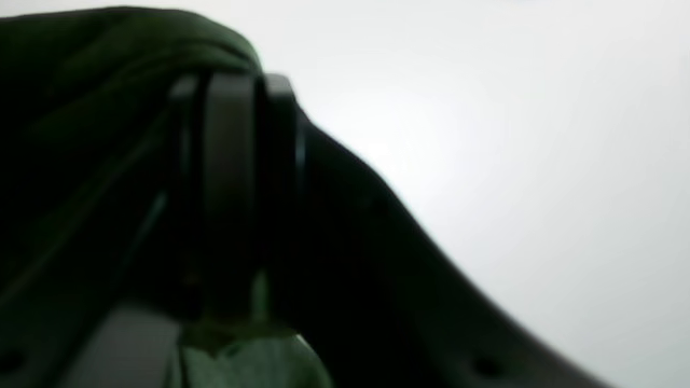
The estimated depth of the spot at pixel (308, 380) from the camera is 10.6 in.
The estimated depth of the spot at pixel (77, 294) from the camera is 2.5 in.
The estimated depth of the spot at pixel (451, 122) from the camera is 13.5 in.
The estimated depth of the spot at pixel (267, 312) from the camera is 4.0 in.
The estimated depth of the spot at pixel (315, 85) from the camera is 11.5 in.
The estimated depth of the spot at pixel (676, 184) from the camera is 18.5 in.
